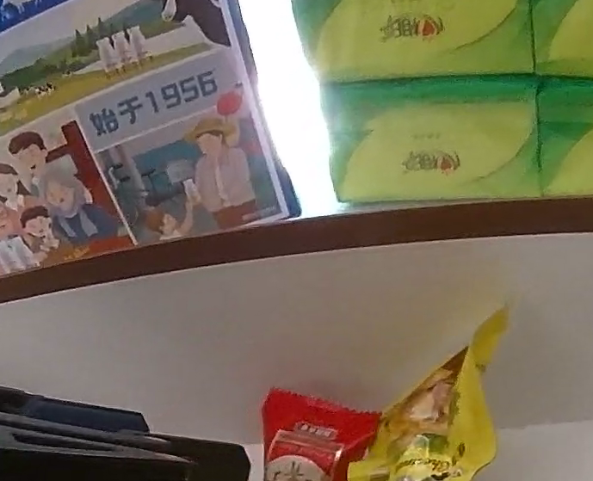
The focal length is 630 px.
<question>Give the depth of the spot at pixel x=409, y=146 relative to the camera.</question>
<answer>0.375 m</answer>
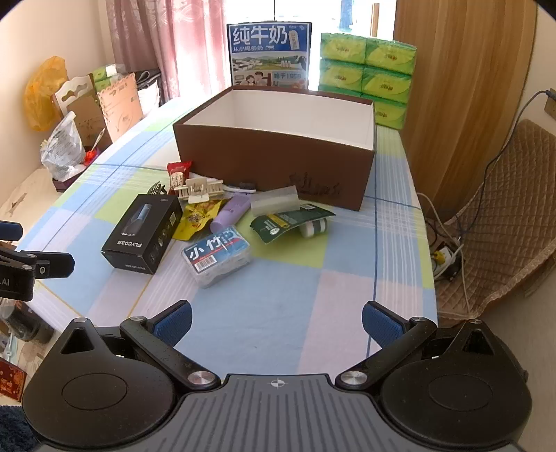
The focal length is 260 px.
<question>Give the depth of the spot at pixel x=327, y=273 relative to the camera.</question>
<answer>0.339 m</answer>
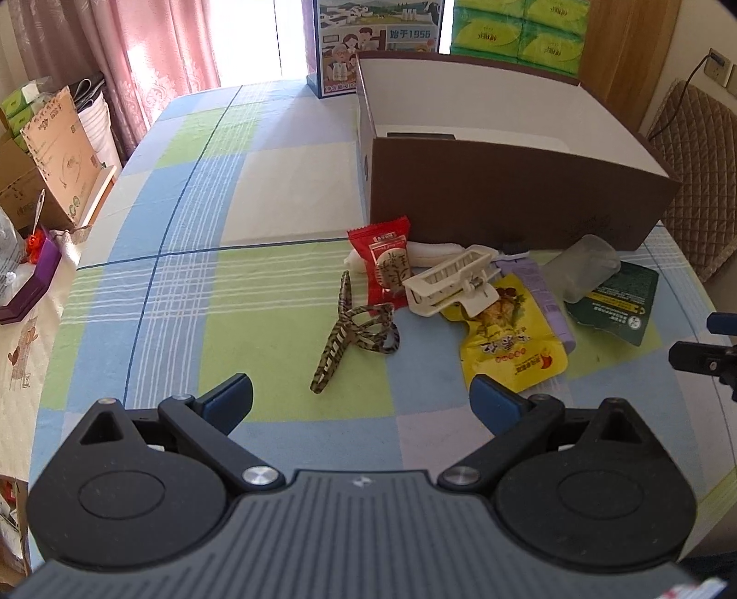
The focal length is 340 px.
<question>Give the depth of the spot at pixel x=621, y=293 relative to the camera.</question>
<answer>0.259 m</answer>
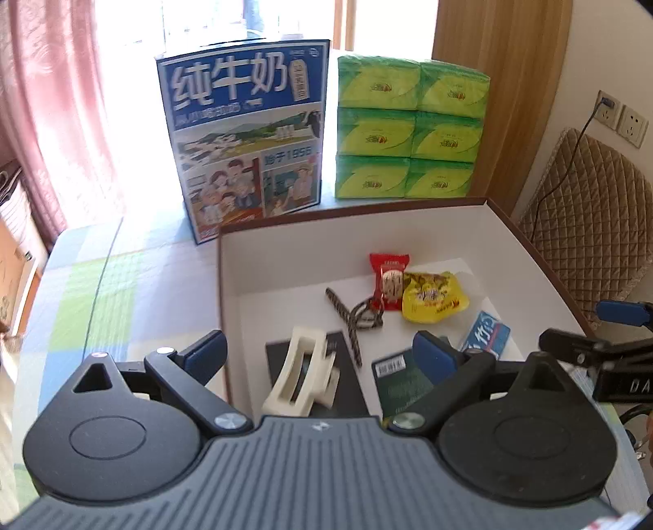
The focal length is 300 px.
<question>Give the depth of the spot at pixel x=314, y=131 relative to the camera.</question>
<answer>0.413 m</answer>
